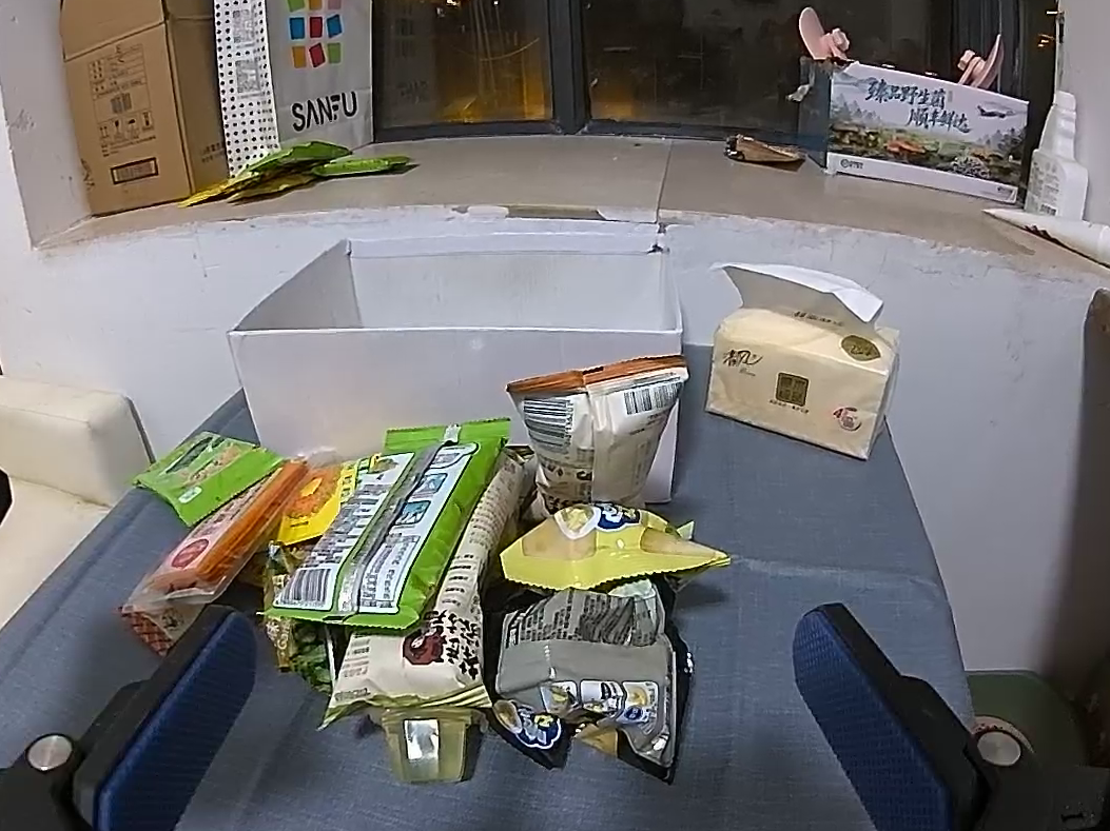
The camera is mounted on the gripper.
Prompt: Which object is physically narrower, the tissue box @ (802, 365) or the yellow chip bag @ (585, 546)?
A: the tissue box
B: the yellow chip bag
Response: B

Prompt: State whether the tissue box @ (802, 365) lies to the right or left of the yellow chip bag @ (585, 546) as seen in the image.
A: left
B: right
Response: B

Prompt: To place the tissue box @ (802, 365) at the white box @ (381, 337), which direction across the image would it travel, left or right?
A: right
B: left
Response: B

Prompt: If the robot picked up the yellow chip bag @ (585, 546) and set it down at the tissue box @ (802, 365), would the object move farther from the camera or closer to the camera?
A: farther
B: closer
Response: A

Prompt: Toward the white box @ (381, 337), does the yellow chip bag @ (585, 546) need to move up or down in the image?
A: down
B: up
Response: B

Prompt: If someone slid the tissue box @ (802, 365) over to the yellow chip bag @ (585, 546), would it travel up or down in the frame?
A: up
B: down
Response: B

